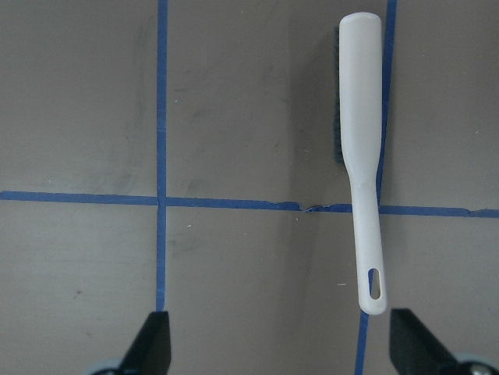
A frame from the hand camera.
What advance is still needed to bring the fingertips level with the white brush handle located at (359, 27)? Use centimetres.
18.2 centimetres ahead.

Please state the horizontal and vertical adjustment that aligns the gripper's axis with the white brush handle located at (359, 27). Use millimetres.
Go 86 millimetres right and 187 millimetres up.

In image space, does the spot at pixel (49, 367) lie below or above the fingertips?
The spot at pixel (49, 367) appears below the fingertips in the picture.

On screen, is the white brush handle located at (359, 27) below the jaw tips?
No.

